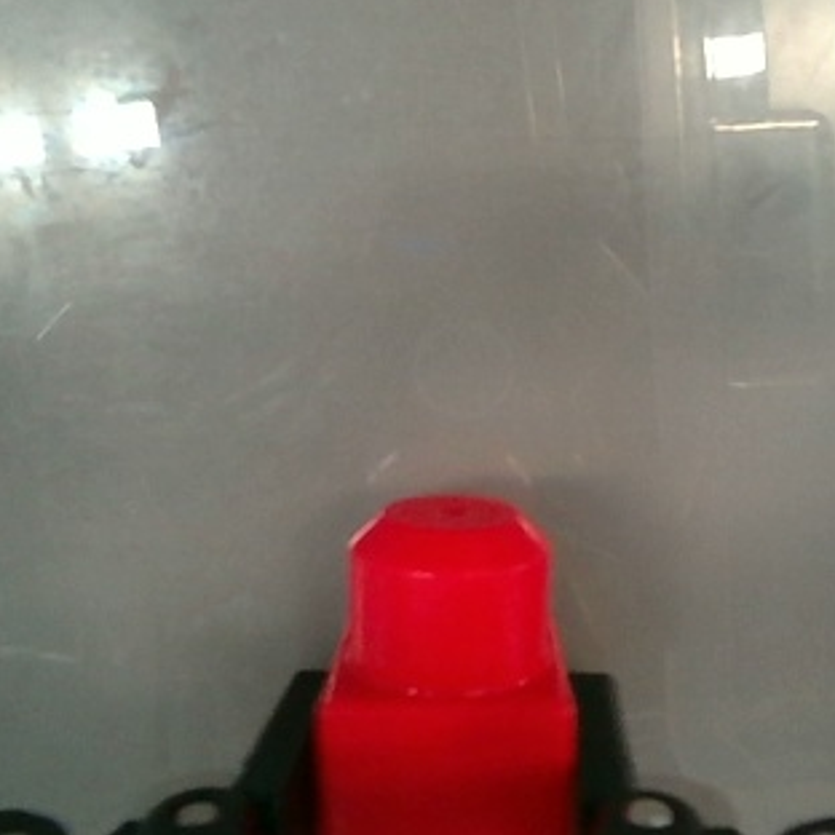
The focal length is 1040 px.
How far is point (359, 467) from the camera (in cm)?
15.2
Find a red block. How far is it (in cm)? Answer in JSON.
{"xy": [442, 774], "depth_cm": 12.7}
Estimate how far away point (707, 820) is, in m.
0.163
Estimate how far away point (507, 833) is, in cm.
12.7
